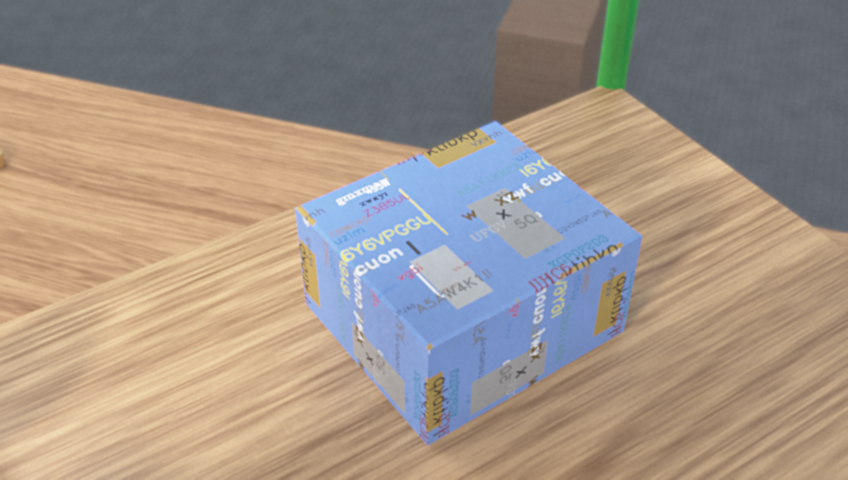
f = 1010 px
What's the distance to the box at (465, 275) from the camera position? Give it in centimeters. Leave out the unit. 23.8
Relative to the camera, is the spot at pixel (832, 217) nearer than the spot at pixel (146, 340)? No
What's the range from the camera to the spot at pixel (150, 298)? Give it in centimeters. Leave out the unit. 28.3
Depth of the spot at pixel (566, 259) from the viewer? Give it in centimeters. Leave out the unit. 24.2
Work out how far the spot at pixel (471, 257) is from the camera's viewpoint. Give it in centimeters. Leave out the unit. 24.3
